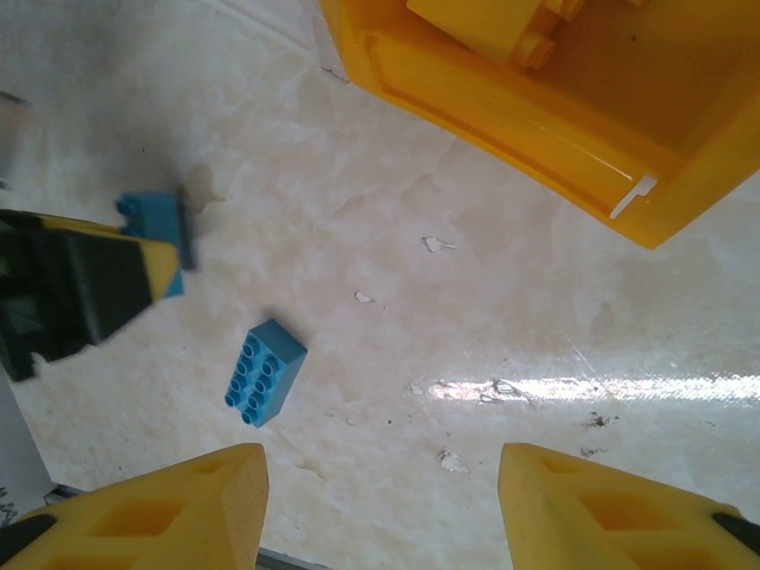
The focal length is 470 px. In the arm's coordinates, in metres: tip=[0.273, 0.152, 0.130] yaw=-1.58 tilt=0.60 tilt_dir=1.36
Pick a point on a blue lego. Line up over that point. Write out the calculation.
Blue lego: at (270, 361)
Where the gripper would land: (548, 293)
Offset right in the picture ~ -0.140 m
Offset up in the picture ~ -0.061 m
Picture right, in the arm's axes = (cos(yaw), sin(yaw)) = (cos(-1.58), sin(-1.58)) = (-0.009, -1.000)
Picture up, in the arm's axes = (-sin(yaw), cos(yaw)) = (1.000, -0.009)
Move = offset right * picture right + offset up * picture up = -0.140 * (-0.009, -1.000) + (-0.061) * (1.000, -0.009) = (-0.060, 0.141) m
Goal = tip + move = (0.273, 0.152) + (-0.060, 0.141) = (0.213, 0.293) m
Length of the move = sqrt((-0.060)**2 + 0.141**2) = 0.153 m
Lined up already (within 0.02 m)? 0.153 >= 0.02, so no
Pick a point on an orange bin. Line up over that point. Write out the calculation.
Orange bin: at (621, 101)
Where the gripper would land: (548, 293)
Offset right in the picture ~ 0.017 m
Offset up in the picture ~ 0.072 m
Picture right, in the arm's axes = (cos(yaw), sin(yaw)) = (cos(-1.58), sin(-1.58)) = (-0.009, -1.000)
Picture up, in the arm's axes = (-sin(yaw), cos(yaw)) = (1.000, -0.009)
Move = offset right * picture right + offset up * picture up = 0.017 * (-0.009, -1.000) + 0.072 * (1.000, -0.009) = (0.072, -0.018) m
Goal = tip + move = (0.273, 0.152) + (0.072, -0.018) = (0.345, 0.134) m
Length of the move = sqrt(0.072**2 + (-0.018)**2) = 0.074 m
Lined up already (within 0.02 m)? 0.074 >= 0.02, so no
